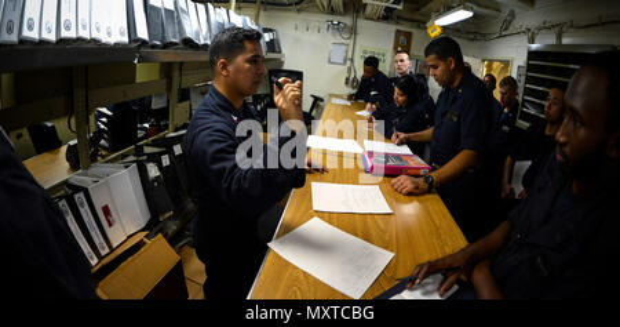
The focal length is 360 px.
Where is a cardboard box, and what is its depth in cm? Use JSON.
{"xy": [142, 272], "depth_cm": 150.5}
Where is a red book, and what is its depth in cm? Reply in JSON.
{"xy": [394, 164], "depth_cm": 160.3}
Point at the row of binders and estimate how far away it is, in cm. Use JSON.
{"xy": [124, 196], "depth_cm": 156.5}
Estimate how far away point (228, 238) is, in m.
1.26
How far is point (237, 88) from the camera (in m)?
1.26
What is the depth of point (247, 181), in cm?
100.5
